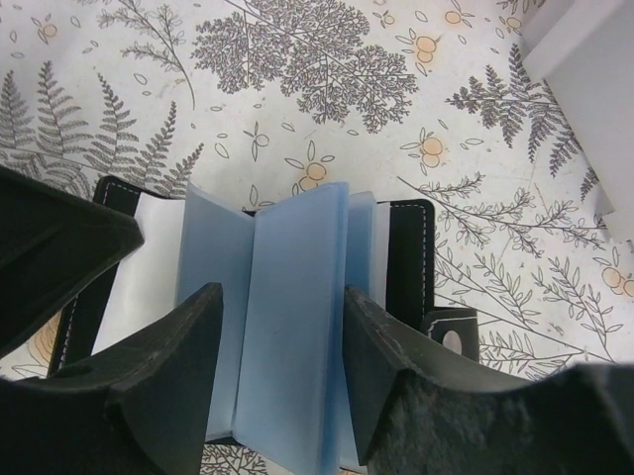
The surface at x=199, y=134 is how far from the camera?
(A) 8.3in (B) 13.7in
A
what is distance of the surface at x=375, y=110 to the camera
(A) 4.2in (B) 2.0in (C) 8.8in
C
What's the z-distance of the surface at x=523, y=243 from the camera?
(A) 8.4in (B) 13.4in
A
What's the distance from my viewpoint to the surface at x=112, y=335?
(A) 1.5in (B) 14.5in (C) 6.8in (D) 3.1in
C
Please tell me the depth of the surface at x=527, y=198 as seen from the camera.
(A) 18.6in (B) 4.0in (C) 8.7in
C
distance the surface at x=199, y=134 and the surface at x=503, y=310
(A) 4.2in (B) 6.6in (C) 10.5in
B
What is the true 3D distance from the surface at x=527, y=198 to the surface at x=523, y=243?
0.9in
